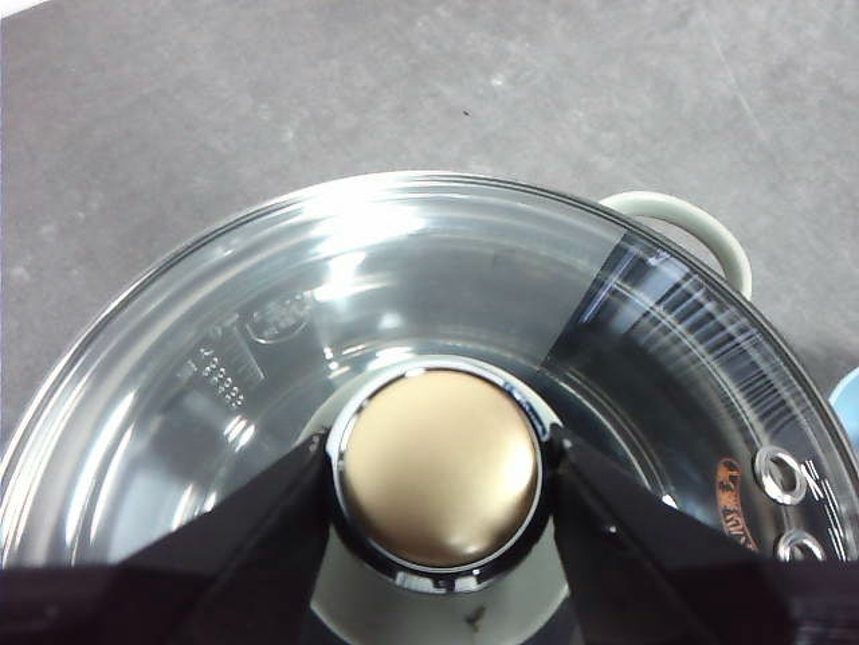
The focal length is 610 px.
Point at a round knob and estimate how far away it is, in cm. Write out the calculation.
Position in the image: (439, 460)
Endpoints: (440, 370), (440, 567)
Span in the image = 567 − 370 = 197 px
True span ≈ 3.6 cm
Distance = focal length × true span ÷ span in the image = 610 × 3.6 ÷ 197 = 11.1 cm
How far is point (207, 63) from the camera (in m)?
0.444
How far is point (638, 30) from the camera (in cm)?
47.0
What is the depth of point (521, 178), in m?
0.401
